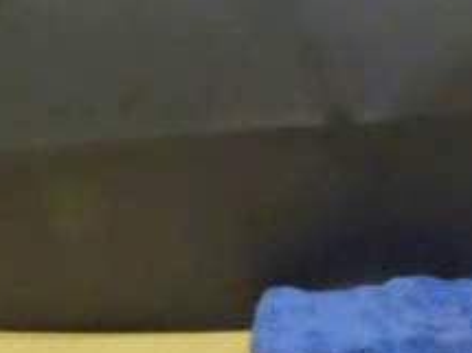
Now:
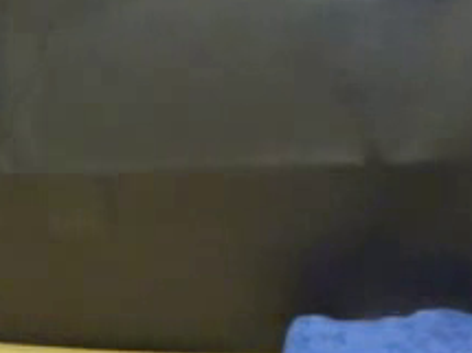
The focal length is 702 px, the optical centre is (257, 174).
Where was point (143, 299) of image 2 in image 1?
[107, 277]
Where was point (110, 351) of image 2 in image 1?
[78, 333]
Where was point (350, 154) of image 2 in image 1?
[312, 118]
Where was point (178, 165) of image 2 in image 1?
[135, 136]
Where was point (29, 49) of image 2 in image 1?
out of view
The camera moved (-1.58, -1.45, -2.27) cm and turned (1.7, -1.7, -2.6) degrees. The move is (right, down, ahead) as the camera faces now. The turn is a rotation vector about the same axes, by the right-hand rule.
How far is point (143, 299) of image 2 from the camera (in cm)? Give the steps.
In image 1: (107, 277)
Lens distortion: too large to triangulate
Depth by eye ~ 63.9 cm
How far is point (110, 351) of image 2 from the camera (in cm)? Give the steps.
In image 1: (78, 333)
Lens distortion: too large to triangulate
Depth by eye ~ 65.6 cm
